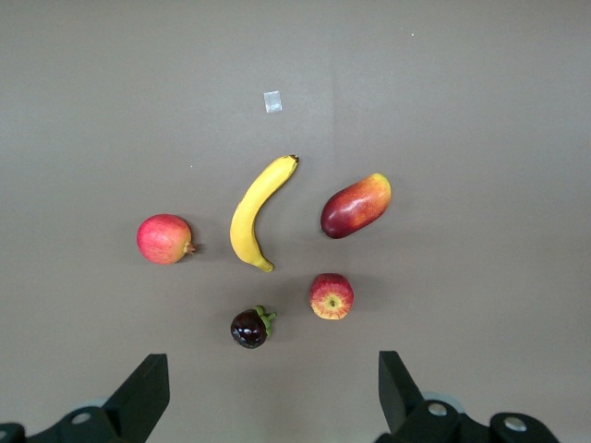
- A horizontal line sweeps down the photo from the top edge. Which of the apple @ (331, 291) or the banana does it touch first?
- the banana
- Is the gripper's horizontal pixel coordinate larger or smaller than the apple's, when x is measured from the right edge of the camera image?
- larger
